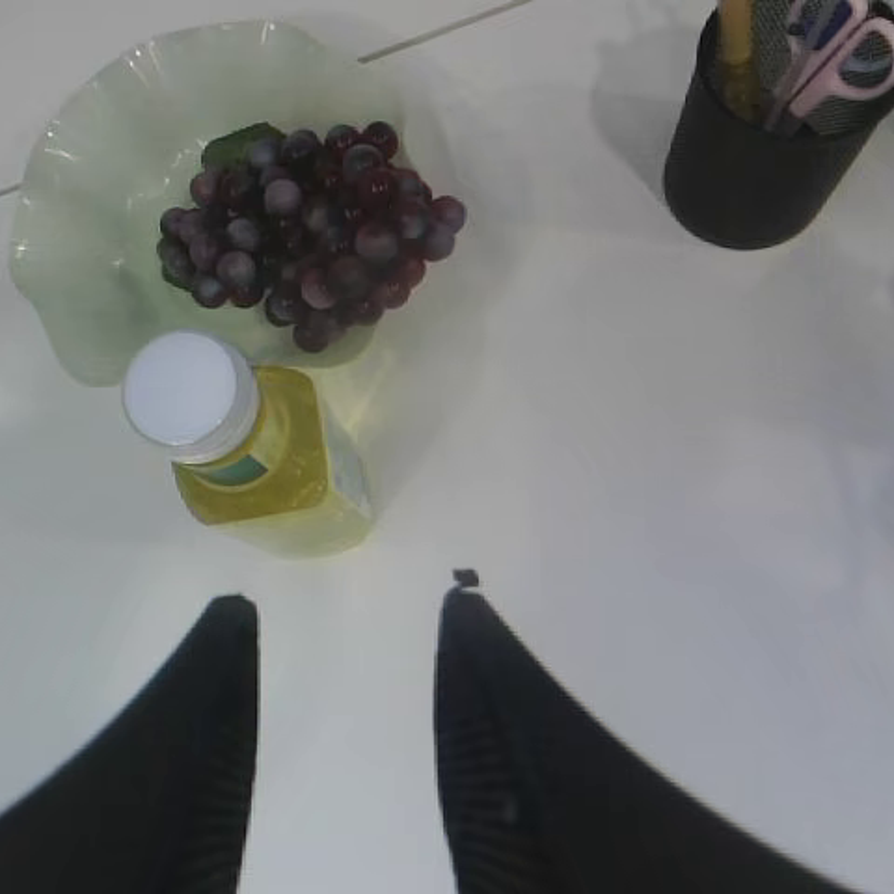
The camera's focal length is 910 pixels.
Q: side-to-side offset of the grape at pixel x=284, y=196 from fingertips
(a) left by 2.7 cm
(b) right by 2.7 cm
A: a
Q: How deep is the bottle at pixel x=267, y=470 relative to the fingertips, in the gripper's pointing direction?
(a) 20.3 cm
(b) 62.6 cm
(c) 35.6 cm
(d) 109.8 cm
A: a
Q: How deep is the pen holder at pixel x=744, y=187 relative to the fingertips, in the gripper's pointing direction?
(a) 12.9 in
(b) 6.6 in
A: a
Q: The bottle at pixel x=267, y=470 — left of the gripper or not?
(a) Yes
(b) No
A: a
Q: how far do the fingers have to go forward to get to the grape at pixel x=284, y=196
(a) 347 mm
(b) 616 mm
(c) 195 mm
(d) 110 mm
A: a
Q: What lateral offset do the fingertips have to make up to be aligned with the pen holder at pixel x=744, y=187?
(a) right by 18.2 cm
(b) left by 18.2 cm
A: a
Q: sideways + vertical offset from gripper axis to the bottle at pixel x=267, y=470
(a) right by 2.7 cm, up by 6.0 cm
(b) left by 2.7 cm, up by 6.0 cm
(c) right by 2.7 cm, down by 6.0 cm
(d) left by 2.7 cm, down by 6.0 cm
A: d
